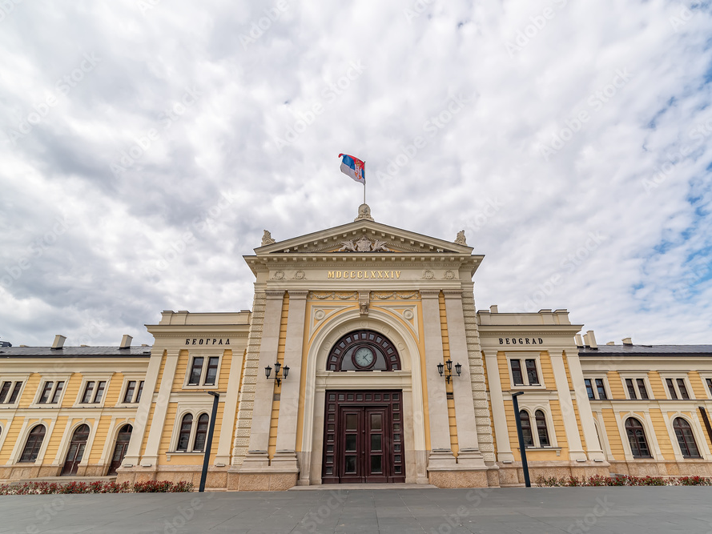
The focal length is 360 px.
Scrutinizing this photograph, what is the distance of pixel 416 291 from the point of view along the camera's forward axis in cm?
2032

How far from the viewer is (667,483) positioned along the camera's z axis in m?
21.5

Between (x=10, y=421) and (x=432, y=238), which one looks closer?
(x=432, y=238)

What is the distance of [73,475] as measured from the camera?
2774 cm

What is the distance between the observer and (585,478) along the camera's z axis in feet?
63.2

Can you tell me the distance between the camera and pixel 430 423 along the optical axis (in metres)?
17.5

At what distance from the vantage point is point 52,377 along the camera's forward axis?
3091 cm

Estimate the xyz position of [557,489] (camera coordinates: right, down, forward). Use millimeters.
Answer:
(8817, 9772, 15604)

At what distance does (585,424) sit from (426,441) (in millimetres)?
10721

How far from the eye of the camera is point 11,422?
97.3 feet

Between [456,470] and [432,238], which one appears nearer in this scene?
[456,470]

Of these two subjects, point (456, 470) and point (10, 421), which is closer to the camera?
point (456, 470)

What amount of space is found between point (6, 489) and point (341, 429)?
17100 millimetres

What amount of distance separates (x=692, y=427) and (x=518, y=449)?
1882cm

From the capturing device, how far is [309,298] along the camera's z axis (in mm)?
20494

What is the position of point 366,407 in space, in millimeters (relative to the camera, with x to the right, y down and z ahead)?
(565, 7247, 18665)

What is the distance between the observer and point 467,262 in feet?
69.1

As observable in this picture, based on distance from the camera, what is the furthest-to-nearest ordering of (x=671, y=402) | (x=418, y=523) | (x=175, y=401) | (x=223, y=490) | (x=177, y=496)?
(x=671, y=402) > (x=175, y=401) > (x=223, y=490) > (x=177, y=496) > (x=418, y=523)

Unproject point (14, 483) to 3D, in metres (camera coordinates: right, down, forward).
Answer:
(-23.55, 14.97, 25.79)

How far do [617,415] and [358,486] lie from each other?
23.7 metres

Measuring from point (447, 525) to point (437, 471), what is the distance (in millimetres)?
9224

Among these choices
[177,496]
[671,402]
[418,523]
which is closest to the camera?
[418,523]

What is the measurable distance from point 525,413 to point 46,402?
1437 inches
